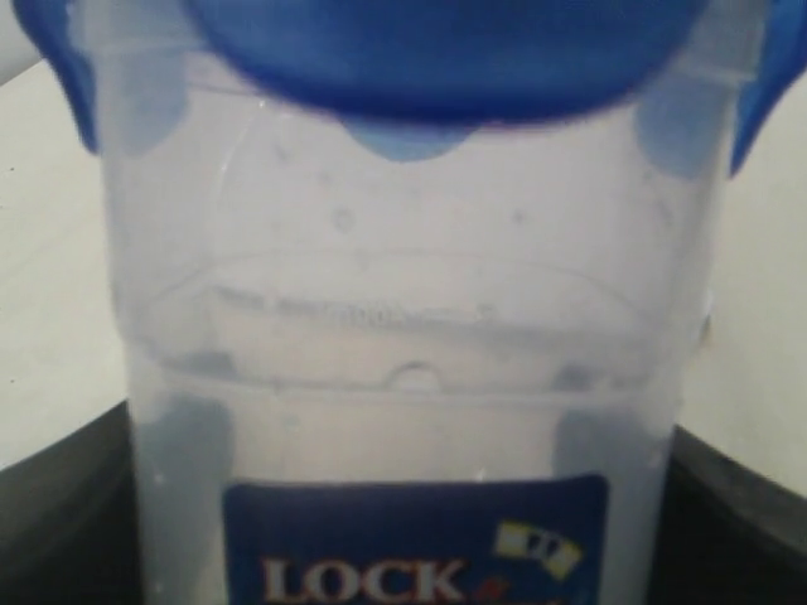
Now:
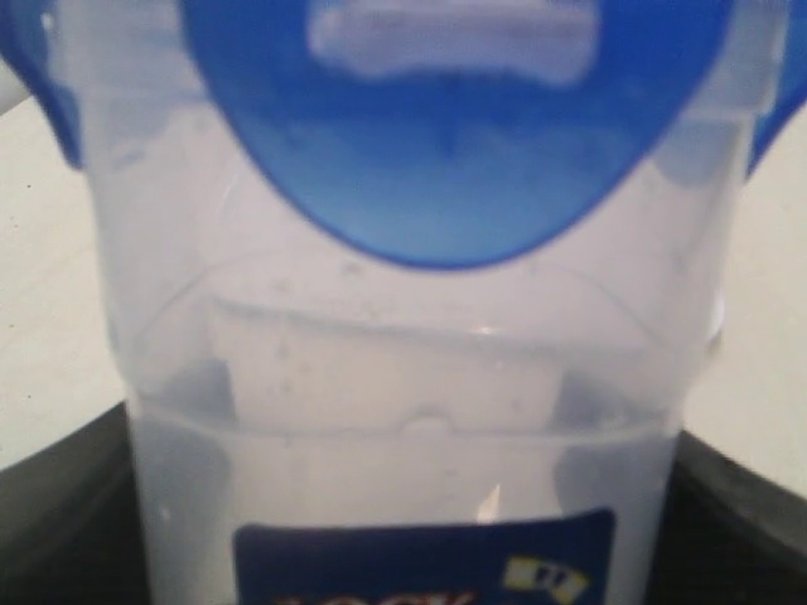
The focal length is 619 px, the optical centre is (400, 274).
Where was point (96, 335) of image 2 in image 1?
[82, 320]
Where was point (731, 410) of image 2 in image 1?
[723, 401]
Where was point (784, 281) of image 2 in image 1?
[777, 273]
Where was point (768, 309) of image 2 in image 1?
[760, 301]
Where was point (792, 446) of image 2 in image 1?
[783, 438]
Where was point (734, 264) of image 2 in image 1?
[727, 255]
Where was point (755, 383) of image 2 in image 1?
[747, 375]
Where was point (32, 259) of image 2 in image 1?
[17, 242]
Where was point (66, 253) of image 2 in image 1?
[52, 237]
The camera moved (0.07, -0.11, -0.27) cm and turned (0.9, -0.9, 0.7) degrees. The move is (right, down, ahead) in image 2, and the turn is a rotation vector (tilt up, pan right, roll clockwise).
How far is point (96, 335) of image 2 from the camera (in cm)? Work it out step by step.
In image 1: (82, 320)
Lens distortion: small
With the camera's turn undone = (82, 320) rotated by (-0.9, 0.9, -0.7) degrees = (94, 333)
Shift in x = 94 - 96 = -2 px, too small to triangulate
Depth ≈ 27.5 cm
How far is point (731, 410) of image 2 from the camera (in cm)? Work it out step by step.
In image 1: (723, 401)
Lens distortion: small
With the camera's turn undone = (723, 401) rotated by (-0.9, 0.9, -0.7) degrees = (738, 408)
Shift in x = 738 - 731 = 7 px, too small to triangulate
Depth ≈ 21.3 cm
